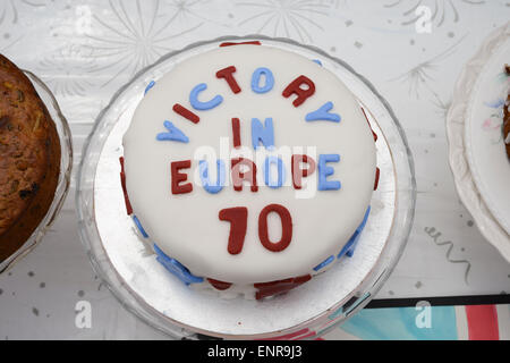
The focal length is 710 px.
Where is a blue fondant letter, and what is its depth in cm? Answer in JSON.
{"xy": [328, 172], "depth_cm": 62.2}
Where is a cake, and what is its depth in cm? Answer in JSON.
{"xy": [249, 169], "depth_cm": 61.6}
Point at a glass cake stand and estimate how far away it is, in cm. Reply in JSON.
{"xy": [239, 314], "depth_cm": 66.5}
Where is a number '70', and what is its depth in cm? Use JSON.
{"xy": [263, 233], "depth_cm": 60.8}
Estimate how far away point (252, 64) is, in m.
0.664
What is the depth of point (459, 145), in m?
0.702
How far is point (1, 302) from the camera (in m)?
0.761
